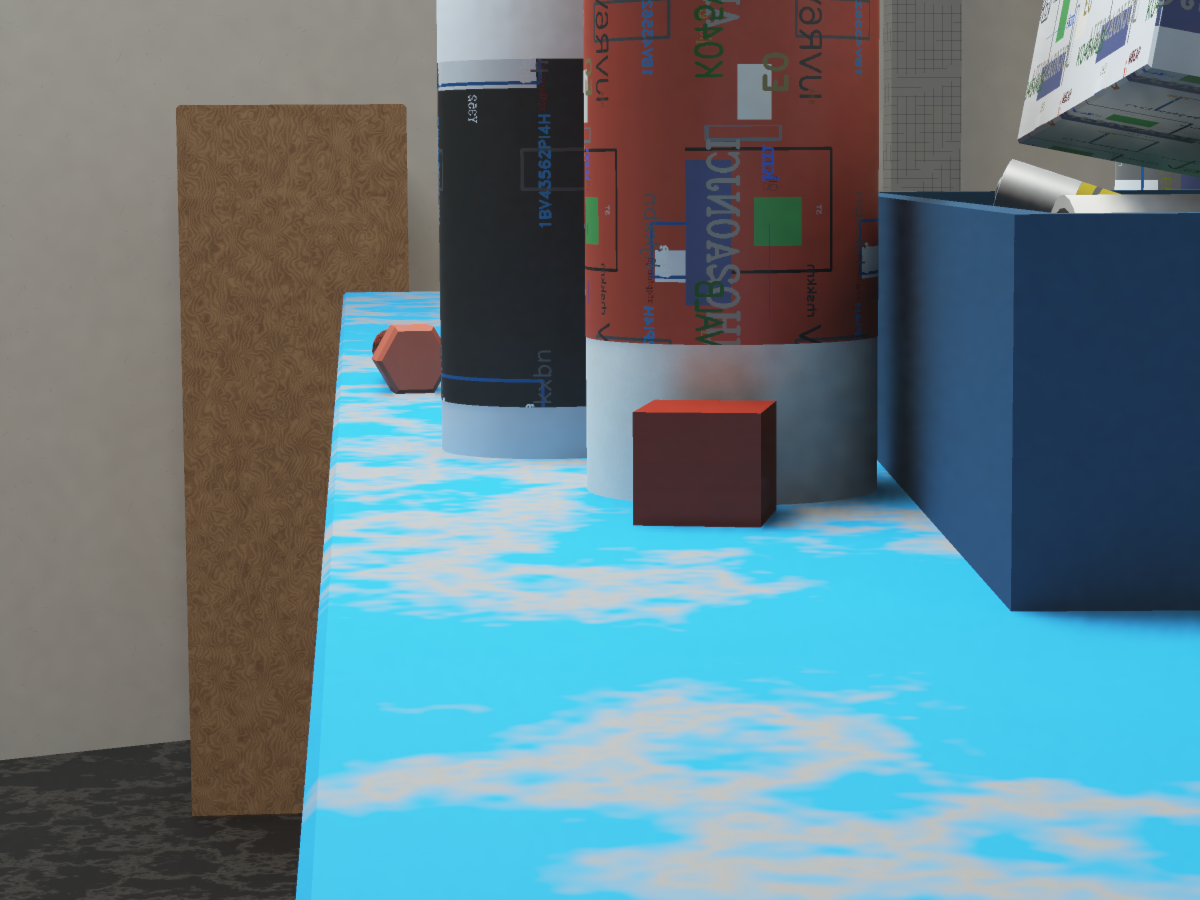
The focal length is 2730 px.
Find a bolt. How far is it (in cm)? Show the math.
Position in the image: (409, 358)
Endpoints: (406, 324), (406, 393)
Apparent size = 393 - 324 = 69 px
Actual size ≈ 2.6 cm
Distance from the camera = focal length · actual size / apparent size = 2730 · 2.6 / 69 = 102.9 cm
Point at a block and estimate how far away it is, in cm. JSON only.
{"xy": [704, 463], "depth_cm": 63.9}
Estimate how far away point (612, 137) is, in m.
0.685
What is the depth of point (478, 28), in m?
0.782
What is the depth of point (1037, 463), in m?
0.515
